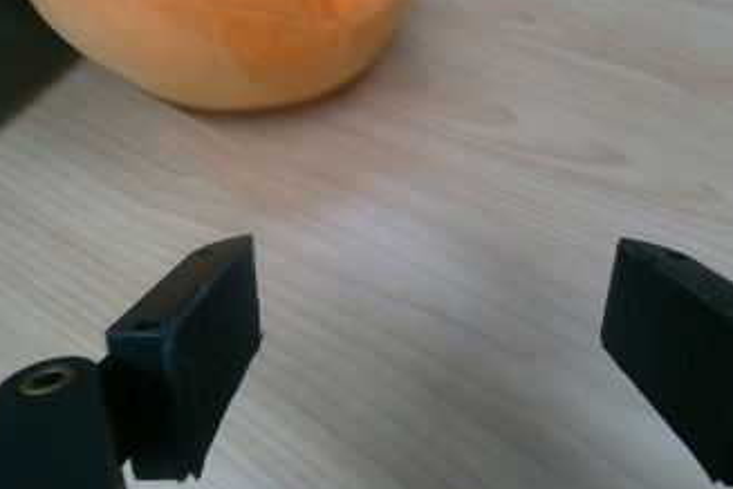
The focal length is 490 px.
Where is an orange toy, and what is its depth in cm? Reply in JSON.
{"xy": [216, 32], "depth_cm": 16.4}
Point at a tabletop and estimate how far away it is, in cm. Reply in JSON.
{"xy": [581, 111], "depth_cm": 21.3}
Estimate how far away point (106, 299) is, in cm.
18.7
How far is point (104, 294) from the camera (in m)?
0.188
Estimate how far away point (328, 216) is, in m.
0.197
